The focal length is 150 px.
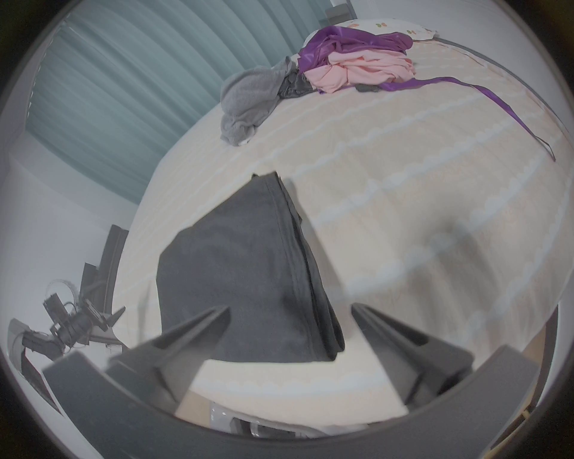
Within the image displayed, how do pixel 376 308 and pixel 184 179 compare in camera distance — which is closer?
pixel 376 308

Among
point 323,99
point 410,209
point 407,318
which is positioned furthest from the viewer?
point 323,99

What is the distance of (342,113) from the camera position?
0.702ft

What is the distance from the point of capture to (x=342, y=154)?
0.595 ft

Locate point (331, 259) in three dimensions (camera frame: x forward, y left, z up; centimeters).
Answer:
(14.1, -4.2, -2.8)

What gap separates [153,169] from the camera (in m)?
1.48

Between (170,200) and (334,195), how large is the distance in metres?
0.52

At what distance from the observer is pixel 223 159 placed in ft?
1.11

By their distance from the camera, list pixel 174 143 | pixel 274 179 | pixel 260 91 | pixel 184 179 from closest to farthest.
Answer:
pixel 274 179
pixel 260 91
pixel 184 179
pixel 174 143

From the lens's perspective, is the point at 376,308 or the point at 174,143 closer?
the point at 376,308

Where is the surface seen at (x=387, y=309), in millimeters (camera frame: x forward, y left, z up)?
(102, -81, -64)

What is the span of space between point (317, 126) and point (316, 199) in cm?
14.8

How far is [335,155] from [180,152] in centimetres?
93.7

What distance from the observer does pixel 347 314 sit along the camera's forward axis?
0.12 metres

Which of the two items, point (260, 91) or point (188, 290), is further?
point (260, 91)

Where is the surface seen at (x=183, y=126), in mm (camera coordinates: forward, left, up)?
(1184, 1033, 1030)

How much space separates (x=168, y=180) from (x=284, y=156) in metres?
0.63

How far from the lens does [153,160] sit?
4.553ft

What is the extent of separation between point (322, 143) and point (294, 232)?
149 mm

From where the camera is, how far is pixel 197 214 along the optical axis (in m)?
0.30

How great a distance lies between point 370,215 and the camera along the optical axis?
138 mm

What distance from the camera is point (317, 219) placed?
0.16 metres

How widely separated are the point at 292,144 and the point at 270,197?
124 millimetres
